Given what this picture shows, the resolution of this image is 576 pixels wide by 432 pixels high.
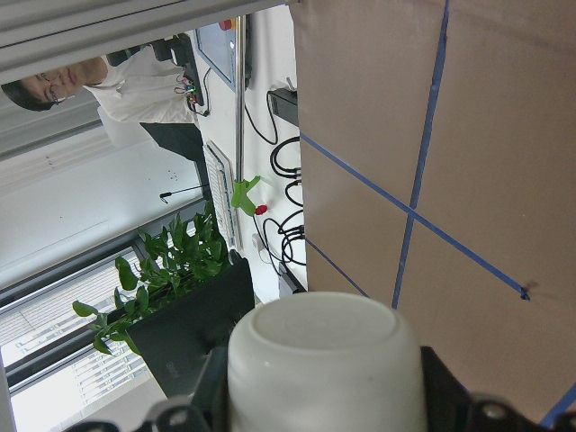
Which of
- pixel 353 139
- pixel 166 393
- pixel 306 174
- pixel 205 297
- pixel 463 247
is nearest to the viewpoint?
pixel 463 247

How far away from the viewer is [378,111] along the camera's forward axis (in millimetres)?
493

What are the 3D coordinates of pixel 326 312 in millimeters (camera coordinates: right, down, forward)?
(12, 33, 141)

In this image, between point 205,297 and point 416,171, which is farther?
point 205,297

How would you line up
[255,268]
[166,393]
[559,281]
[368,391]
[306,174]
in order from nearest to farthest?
[368,391] → [559,281] → [306,174] → [166,393] → [255,268]

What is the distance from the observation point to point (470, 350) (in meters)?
0.551

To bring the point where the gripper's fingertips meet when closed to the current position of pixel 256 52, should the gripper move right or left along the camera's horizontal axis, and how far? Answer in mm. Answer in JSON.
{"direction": "left", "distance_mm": 76}

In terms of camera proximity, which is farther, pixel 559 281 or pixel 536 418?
pixel 536 418

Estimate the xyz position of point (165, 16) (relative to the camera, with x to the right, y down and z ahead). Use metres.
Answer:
(-0.126, -0.202, 0.423)

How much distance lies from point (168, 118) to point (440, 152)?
1304 mm

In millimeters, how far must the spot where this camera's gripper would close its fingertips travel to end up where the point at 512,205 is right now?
316

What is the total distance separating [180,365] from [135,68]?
38.68 inches

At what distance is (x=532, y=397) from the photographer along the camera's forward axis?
491mm

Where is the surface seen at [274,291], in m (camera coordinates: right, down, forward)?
(-0.054, 0.256, 1.425)

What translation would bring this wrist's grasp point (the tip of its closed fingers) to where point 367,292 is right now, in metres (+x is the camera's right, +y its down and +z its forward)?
(0.122, 0.073, 0.558)

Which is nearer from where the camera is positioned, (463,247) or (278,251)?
(463,247)

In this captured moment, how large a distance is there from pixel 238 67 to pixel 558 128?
2.001 ft

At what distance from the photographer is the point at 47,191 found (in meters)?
3.366

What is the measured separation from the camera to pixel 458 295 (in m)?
0.520

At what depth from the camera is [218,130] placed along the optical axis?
1.202 metres

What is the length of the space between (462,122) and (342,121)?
188mm

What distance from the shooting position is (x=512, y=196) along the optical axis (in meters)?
0.392

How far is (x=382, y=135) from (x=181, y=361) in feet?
2.790

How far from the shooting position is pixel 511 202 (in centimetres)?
39.6

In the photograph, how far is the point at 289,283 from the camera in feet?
3.926

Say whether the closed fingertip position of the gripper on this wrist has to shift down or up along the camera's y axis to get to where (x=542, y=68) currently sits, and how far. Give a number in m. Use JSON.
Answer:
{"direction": "up", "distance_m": 0.170}

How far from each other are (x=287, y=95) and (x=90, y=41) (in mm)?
412
